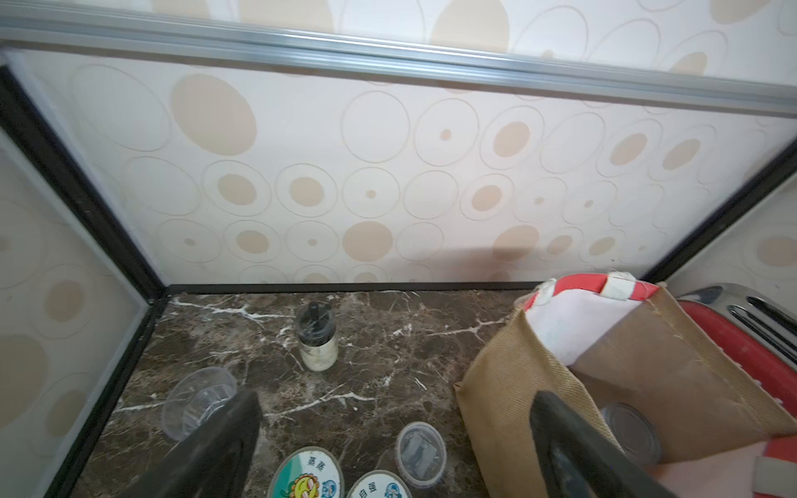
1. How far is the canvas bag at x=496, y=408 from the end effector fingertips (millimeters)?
338 mm
